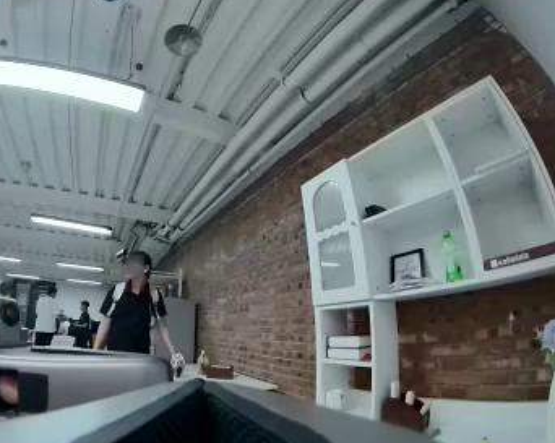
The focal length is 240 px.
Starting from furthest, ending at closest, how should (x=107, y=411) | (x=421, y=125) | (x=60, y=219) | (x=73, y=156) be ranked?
(x=60, y=219), (x=73, y=156), (x=421, y=125), (x=107, y=411)

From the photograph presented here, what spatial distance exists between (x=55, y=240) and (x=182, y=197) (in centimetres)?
248.0

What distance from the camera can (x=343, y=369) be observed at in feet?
3.651

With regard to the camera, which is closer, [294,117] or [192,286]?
[294,117]

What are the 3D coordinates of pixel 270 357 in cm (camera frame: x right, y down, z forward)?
(-1.5, 103.4, 171.9)

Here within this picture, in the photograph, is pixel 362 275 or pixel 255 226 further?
pixel 255 226

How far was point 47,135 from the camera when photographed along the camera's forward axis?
5.701 feet

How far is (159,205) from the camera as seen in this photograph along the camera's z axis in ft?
11.034

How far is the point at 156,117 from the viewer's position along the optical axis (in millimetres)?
1739

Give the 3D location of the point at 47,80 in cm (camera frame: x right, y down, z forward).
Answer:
(-127.0, -93.5, 98.4)

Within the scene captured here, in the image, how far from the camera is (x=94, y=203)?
2839 mm

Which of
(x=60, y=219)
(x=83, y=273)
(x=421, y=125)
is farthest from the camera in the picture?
(x=83, y=273)

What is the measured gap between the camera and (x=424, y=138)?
106.2cm

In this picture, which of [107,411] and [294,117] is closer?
[107,411]

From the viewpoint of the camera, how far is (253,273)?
2.133 meters

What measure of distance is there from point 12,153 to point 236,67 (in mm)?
2586

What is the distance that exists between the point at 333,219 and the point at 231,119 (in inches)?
58.44

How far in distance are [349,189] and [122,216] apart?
3.276 meters

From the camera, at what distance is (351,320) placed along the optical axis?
133.0 cm

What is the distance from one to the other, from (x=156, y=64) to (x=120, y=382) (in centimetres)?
204.9

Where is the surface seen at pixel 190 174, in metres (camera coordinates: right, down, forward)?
(-1.005, -0.586, 2.811)

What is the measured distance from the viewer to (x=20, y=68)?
0.838 meters

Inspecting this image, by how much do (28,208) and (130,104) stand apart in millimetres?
2971
